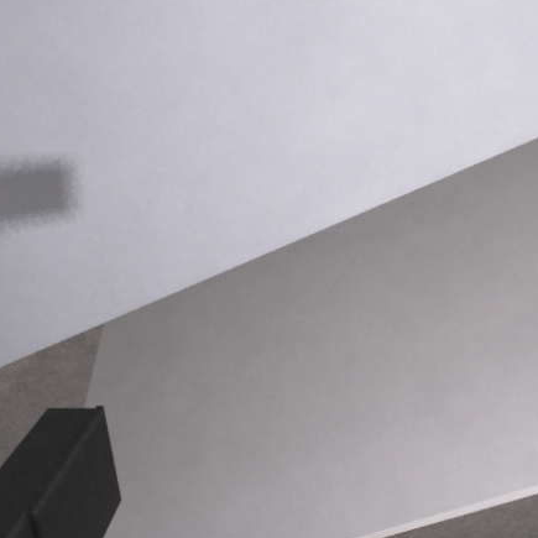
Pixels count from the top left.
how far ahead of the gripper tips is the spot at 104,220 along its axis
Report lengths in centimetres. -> Looks like 34.2 centimetres.
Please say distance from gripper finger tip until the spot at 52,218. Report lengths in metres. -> Approximately 0.408 metres.
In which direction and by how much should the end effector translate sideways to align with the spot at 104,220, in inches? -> My estimate is 7.4 inches left.
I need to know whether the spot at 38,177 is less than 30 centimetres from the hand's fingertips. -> nope
